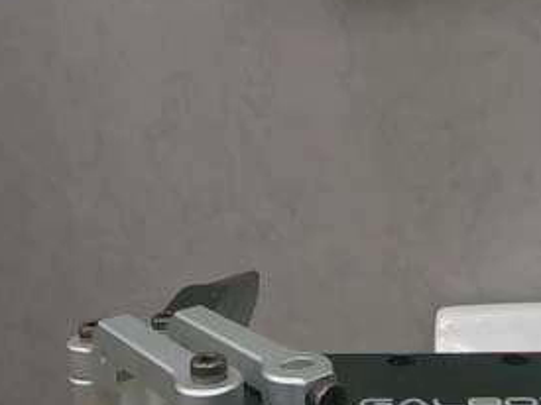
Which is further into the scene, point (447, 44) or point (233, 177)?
point (233, 177)
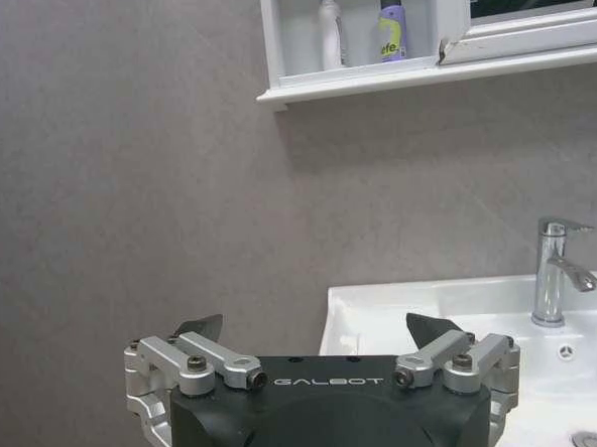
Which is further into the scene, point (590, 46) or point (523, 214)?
point (523, 214)
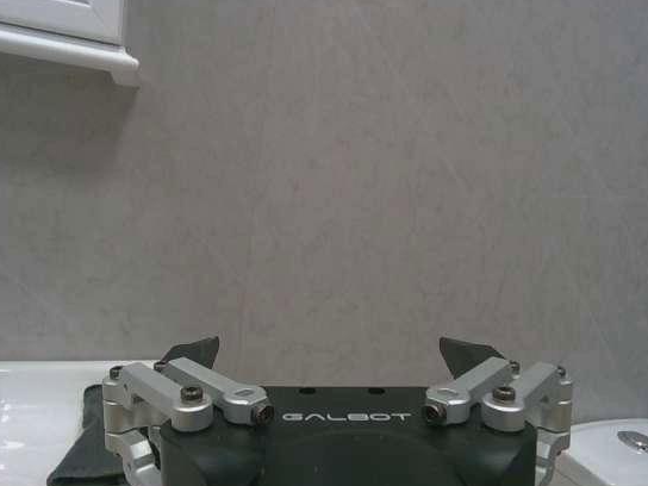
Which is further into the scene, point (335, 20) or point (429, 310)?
point (429, 310)
